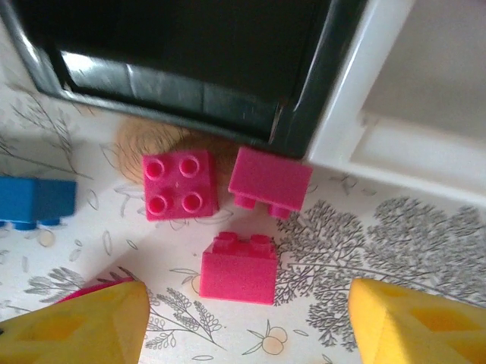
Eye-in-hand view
<question>How far must the end effector travel sideways and vertically to aim directly at the black tray at <190, 53> in centimeters?</question>
<answer>left 2.9 cm, then up 6.7 cm</answer>
<question>What's the straight-line gap from fingertip to the pink lego at <238, 267> in centimeters?</question>
<answer>3.0 cm</answer>
<question>What's the approach-axis offset to the black tray at <190, 53> from the fingertips in centimeters?</question>
<answer>10.0 cm</answer>
